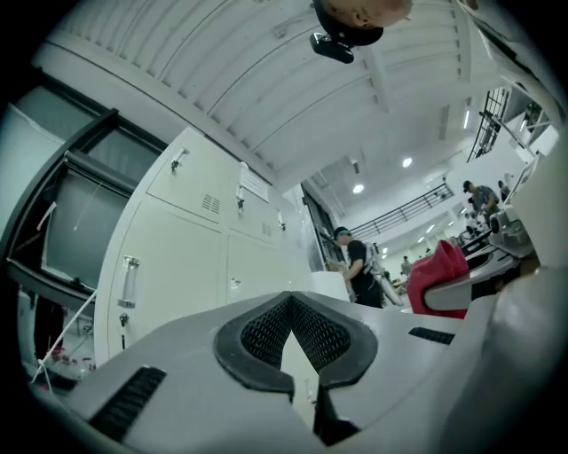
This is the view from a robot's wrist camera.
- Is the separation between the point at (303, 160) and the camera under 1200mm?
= no
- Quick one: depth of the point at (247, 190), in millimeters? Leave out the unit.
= 659
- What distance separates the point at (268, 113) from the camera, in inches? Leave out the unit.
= 49
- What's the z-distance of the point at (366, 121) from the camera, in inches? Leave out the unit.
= 52
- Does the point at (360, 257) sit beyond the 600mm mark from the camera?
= yes
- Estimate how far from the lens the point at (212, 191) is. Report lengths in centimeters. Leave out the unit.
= 47
